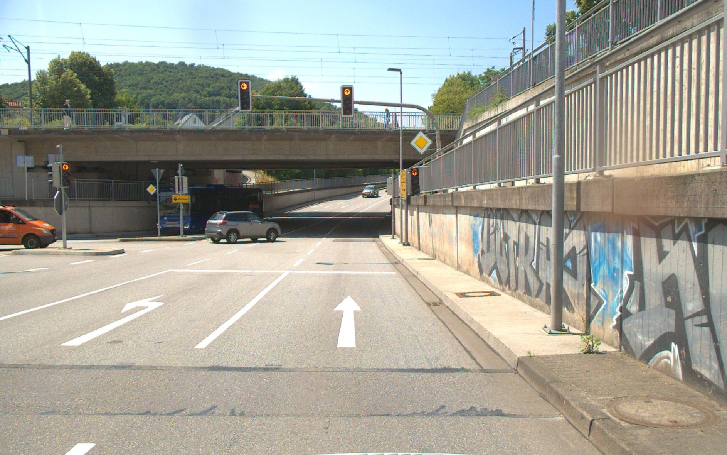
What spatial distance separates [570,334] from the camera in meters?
7.25

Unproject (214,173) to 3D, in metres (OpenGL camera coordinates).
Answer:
(-15.47, 5.29, -64.73)

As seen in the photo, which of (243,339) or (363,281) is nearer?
(243,339)

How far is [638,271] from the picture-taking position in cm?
610

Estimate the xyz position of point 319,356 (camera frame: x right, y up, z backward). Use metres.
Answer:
(-0.49, -1.38, -7.05)

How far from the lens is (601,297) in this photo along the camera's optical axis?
7.05m

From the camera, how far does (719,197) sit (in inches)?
180

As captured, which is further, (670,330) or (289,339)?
(289,339)

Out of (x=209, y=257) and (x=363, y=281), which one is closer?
(x=363, y=281)

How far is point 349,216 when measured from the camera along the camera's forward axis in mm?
63764

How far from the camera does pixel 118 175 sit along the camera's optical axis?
50.3 m

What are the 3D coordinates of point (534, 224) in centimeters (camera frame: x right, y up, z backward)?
(263, 5, -955)

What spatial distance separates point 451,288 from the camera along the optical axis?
12.2 meters

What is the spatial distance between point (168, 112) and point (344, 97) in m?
20.8

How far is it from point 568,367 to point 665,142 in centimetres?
217

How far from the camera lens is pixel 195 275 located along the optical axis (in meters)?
15.9

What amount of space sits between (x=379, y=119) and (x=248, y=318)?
120ft

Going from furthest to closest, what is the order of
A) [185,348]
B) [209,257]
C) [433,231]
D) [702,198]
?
[209,257], [433,231], [185,348], [702,198]

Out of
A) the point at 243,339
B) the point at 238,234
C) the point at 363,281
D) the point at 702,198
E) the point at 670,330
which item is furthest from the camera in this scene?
the point at 238,234

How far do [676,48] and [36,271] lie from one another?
16465mm

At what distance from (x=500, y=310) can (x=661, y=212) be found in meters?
4.10

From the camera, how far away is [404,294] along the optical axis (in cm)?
1239

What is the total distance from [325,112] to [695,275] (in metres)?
36.5
